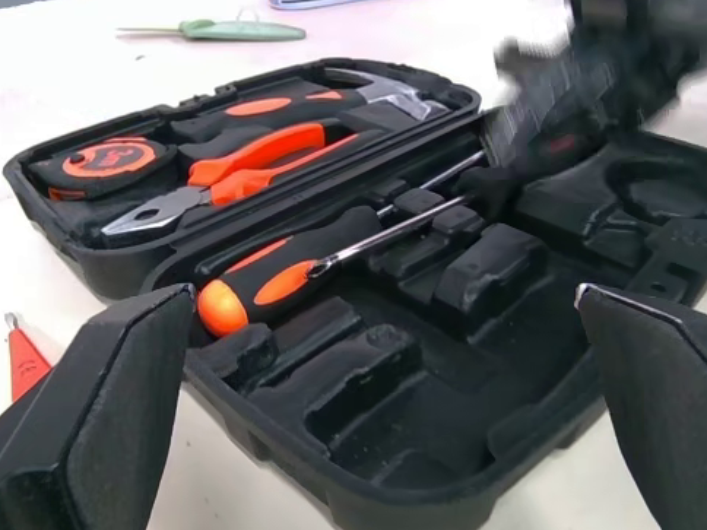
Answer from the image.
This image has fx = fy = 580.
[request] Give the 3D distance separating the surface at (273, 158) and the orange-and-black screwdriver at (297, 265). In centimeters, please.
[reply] 9.6 cm
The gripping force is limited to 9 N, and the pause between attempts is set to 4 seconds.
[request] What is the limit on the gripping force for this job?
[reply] The gripping force is limited to 9 N.
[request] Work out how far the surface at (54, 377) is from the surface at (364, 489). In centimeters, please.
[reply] 8.1 cm
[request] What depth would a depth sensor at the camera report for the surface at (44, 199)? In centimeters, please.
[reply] 25.5 cm
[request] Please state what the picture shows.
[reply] The picture shows an open black tool case holding orange-and-black hand tools, viewed between the dark fingers of a gripper.
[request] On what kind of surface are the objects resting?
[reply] They are resting on a white or pale surface.
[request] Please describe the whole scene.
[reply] An open black case lies on a pale surface, with a hammer, pliers and a tape measure in one half and an orange-and-black screwdriver in the other, where some of the moulded recesses are empty. A blurred dark object appears at the upper right, and dark gripper fingers are visible at the lower left and right. A green-handled tool lies behind the case, and part of a red object is visible at the left edge.
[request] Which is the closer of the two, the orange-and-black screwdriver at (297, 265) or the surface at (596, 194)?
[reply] the orange-and-black screwdriver at (297, 265)
